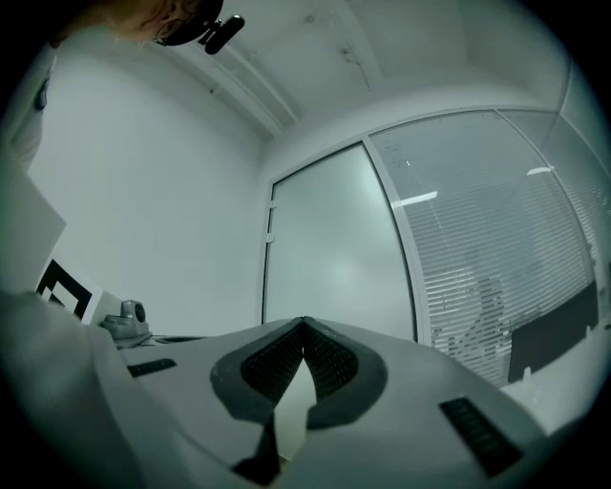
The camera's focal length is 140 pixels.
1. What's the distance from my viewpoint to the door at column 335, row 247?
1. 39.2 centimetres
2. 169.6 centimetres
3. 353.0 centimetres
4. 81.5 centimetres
4
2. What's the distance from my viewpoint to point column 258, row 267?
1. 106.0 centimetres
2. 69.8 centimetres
1
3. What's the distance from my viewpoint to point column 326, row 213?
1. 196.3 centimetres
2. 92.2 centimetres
2
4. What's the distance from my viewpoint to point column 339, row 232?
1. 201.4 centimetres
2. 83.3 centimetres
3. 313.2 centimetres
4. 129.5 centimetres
2
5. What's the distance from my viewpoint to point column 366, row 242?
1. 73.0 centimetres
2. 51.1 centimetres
1
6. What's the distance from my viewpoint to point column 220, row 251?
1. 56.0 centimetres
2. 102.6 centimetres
2
